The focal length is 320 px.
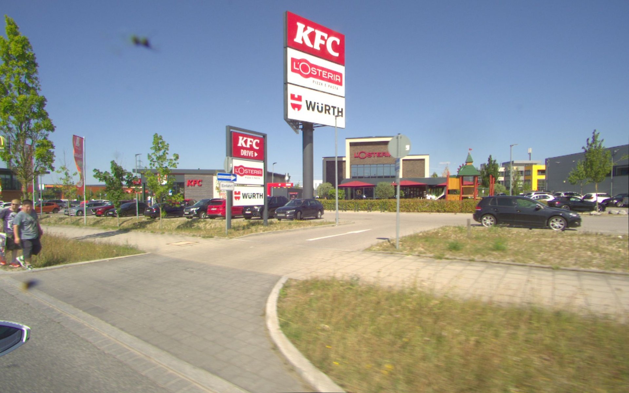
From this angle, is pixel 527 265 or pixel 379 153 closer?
pixel 527 265

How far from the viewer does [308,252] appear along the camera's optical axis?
28.0ft

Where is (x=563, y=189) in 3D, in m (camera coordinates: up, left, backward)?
(1.87, -36.41, -47.03)

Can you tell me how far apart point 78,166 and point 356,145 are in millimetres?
33277

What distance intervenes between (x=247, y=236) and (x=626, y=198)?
129 feet

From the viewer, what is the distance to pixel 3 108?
10.1m

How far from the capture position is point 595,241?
10.6m

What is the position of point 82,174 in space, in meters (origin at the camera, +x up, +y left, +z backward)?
(2.04, 17.36, -23.98)

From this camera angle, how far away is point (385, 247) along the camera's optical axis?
884cm

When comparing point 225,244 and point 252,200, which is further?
point 252,200

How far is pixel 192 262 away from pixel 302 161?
1162 inches

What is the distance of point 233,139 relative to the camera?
14.2 metres

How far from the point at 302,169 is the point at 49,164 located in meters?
26.5

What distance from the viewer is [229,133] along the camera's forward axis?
1401cm

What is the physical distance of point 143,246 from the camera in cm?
1021

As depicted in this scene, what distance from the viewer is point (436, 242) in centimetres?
951

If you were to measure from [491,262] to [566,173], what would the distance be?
5186 centimetres

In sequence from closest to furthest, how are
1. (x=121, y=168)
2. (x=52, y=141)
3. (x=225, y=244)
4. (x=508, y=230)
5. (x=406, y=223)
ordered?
(x=225, y=244), (x=52, y=141), (x=508, y=230), (x=406, y=223), (x=121, y=168)

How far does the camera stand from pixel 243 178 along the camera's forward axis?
14.8m

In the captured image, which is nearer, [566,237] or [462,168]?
[566,237]

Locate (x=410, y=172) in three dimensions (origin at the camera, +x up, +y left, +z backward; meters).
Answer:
(4.12, -13.48, -45.21)

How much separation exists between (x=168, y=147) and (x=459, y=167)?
78.5 feet

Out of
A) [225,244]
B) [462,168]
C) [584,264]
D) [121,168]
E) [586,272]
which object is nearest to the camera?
[586,272]
